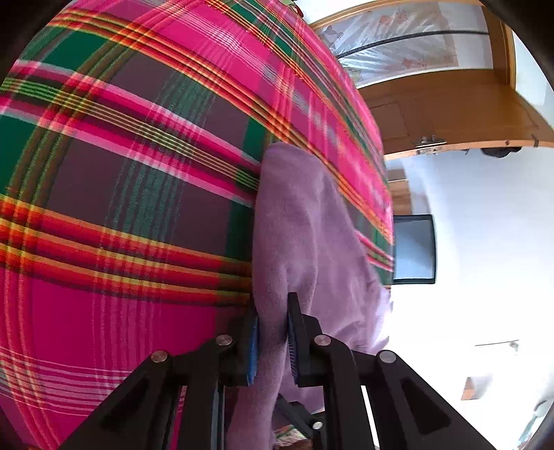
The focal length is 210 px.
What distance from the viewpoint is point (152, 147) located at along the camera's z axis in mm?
94

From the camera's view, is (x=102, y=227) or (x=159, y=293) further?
(x=159, y=293)

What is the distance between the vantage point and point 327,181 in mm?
173

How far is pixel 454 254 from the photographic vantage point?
97.0 centimetres

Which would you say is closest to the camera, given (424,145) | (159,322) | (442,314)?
(159,322)

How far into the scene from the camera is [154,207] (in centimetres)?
9.6

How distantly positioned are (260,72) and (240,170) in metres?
0.12

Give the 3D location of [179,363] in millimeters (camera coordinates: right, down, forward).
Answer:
(-39, 50, 71)

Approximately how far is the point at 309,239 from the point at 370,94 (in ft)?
6.16

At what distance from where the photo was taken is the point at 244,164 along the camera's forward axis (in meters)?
0.14

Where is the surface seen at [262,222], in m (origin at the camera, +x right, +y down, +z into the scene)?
(-0.008, -0.013, 0.129)

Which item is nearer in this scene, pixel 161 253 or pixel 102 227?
pixel 102 227

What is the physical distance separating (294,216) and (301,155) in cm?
5.3

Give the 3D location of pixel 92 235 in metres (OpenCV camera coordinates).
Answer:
(-0.084, -0.003, 0.071)

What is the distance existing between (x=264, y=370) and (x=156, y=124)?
5.98 inches

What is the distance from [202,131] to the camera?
0.12 meters

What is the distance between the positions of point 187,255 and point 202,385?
0.07 metres

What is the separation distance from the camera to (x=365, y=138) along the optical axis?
0.43 metres

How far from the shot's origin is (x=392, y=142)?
950 millimetres

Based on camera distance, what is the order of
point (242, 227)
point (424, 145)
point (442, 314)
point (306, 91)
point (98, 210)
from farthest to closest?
1. point (442, 314)
2. point (424, 145)
3. point (306, 91)
4. point (242, 227)
5. point (98, 210)

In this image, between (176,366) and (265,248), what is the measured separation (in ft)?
0.26

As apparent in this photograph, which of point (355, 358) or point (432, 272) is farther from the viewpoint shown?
point (432, 272)

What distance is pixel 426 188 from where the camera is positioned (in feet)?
3.77
